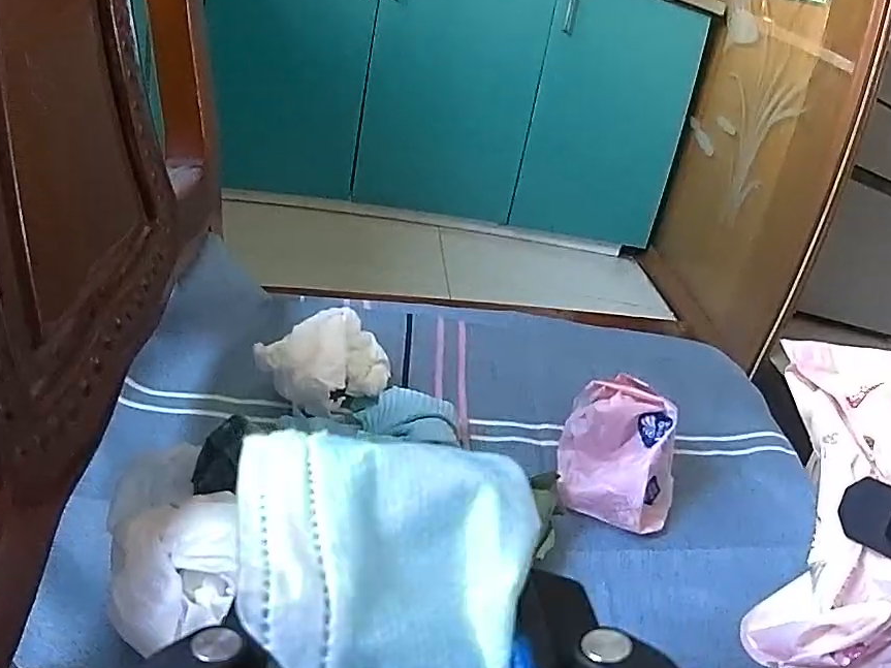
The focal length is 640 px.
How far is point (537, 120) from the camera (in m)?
1.50
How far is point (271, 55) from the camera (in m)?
1.38
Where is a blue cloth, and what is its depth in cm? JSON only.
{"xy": [383, 560], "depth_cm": 8.4}
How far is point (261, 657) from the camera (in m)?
0.08
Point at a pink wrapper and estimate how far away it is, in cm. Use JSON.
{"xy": [618, 428], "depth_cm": 29.8}
